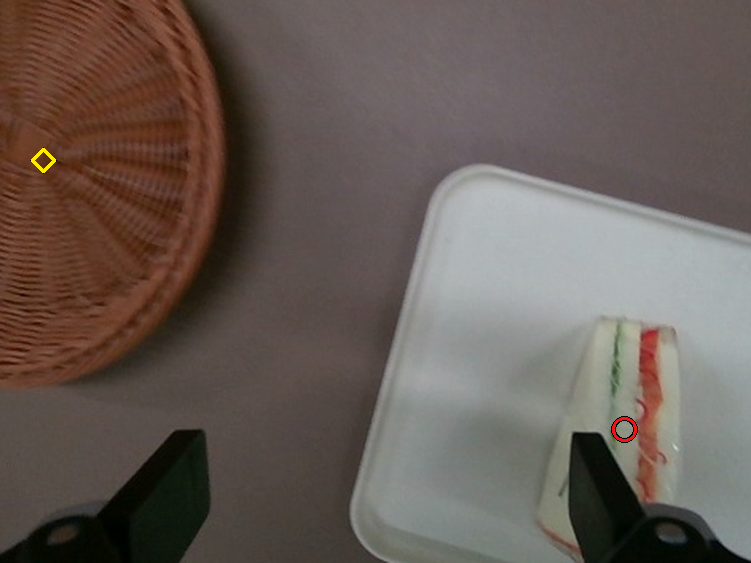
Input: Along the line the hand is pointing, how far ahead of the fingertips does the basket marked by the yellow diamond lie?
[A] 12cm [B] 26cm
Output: B
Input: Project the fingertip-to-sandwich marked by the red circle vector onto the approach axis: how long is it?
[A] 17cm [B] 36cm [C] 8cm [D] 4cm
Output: A
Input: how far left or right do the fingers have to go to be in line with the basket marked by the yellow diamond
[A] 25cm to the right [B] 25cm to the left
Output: B
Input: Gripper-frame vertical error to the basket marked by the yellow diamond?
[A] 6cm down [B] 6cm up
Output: B
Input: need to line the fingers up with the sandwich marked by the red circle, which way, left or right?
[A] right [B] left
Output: A
